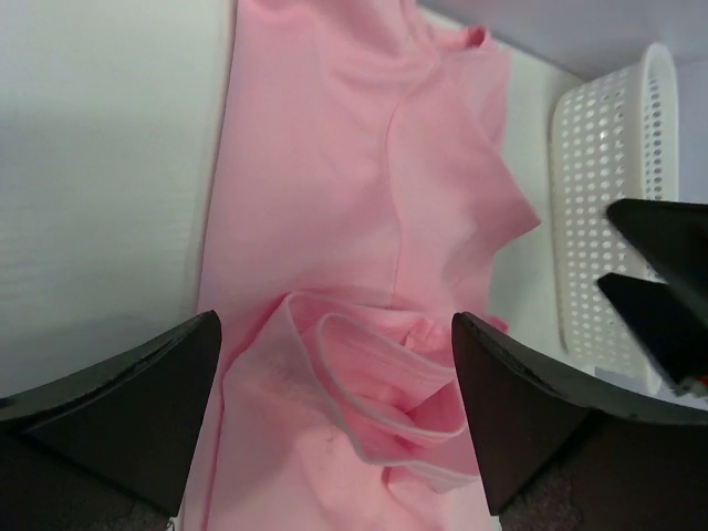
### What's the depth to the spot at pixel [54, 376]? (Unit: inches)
I'd say 5.2 inches.

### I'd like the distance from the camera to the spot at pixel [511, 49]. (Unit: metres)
0.373 metres or so.

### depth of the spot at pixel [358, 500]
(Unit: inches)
It's 8.7 inches away.

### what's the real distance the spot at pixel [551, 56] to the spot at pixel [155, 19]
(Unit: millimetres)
approx 395 millimetres

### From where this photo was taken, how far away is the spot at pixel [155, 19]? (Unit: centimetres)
That's 15.1 centimetres.

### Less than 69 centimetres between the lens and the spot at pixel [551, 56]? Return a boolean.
true

